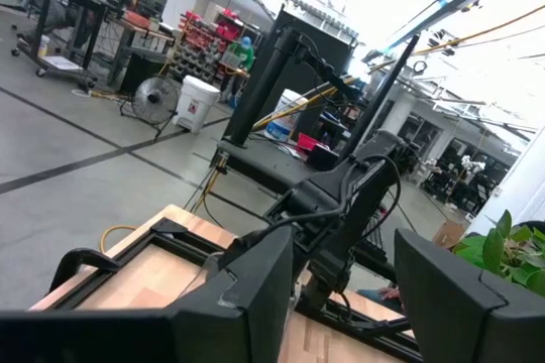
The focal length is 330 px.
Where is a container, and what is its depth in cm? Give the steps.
Location: (200, 95)
Endpoints: (182, 125), (204, 81)
Apparent size = √((204 - 182)² + (125 - 81)²) = 49 px
True size ≈ 55.8 cm
Distance from the camera = focal length × true size / apparent size = 330 × 55.8 / 49 = 375.8 cm
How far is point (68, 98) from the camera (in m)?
3.178
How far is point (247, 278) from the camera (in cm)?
6.9
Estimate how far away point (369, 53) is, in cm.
486.8
